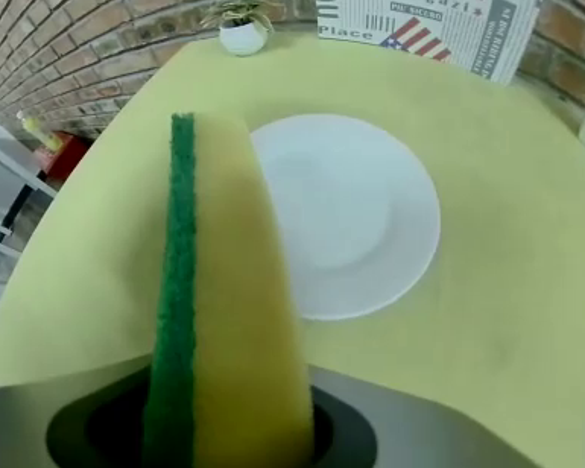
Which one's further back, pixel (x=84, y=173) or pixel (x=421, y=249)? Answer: pixel (x=84, y=173)
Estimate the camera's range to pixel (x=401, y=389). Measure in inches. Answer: 4.4
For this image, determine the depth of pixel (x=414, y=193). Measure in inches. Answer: 6.0
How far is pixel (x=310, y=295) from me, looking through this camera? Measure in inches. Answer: 5.0
